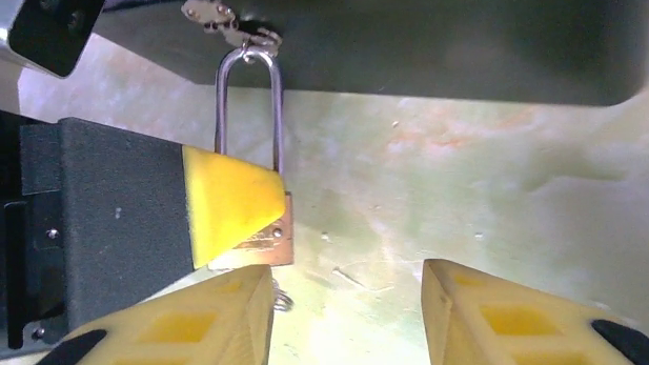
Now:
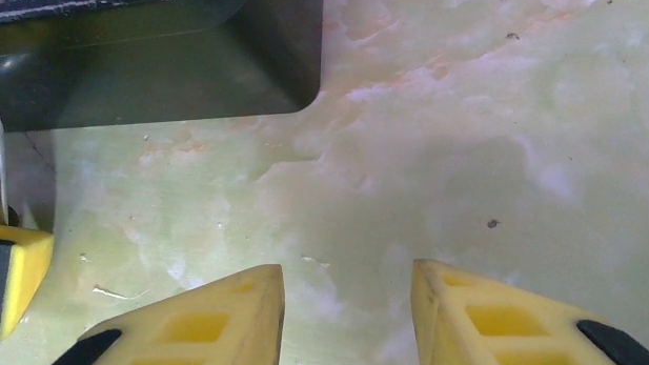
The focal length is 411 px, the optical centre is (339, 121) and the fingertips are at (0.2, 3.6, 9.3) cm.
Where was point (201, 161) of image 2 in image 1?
[458, 159]
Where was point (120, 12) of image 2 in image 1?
out of view
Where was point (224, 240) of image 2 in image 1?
[485, 255]
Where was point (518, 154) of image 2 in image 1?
out of view
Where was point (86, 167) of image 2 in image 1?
[330, 146]
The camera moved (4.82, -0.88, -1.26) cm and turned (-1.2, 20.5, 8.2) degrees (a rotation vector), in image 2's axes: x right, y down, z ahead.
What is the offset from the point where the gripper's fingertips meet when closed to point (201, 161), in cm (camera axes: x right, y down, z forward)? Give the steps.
Match in image 1: (458, 159)
Lens distortion: small
With the camera's turn undone = (458, 159) rotated by (1.2, -20.5, -8.2) degrees = (312, 143)
Shift in x = 312 - 201 = 111 px
Pixels from centre = 312 - 339 = -27 px
Depth = (focal length * move right - pixels from centre * move ahead) / shift = (411 * 4.82 - (-27) * (-1.26)) / 111 = (1981.02 - 34.02) / 111 = 1947 / 111 = 17.5 cm
Right of the camera = (x - centre x) * depth / focal length = (201 - 339) * 17.5 / 411 = -5.9 cm
Down from the camera = (y - centre y) * depth / focal length = (161 - 121) * 17.5 / 411 = 1.7 cm
Offset = (right, down, depth) - fingertips = (-5.9, 1.7, 17.5) - (0.2, 3.6, 9.3) = (-6.1, -1.9, 8.2) cm
Is that point where the fingertips would close? no
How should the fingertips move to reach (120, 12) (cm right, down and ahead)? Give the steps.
Match in image 1: out of view, so can't triangulate
Estimated depth: about 9.4 cm
Right of the camera = (x - centre x) * depth / focal length = (120 - 339) * 9.4 / 411 = -5.0 cm
Down from the camera = (y - centre y) * depth / focal length = (12 - 121) * 9.4 / 411 = -2.5 cm
Offset = (right, down, depth) - fingertips = (-5.0, -2.5, 9.4) - (0.2, 3.6, 9.3) = (-5.2, -6.1, 0.1) cm
Is that point where the fingertips would close? no
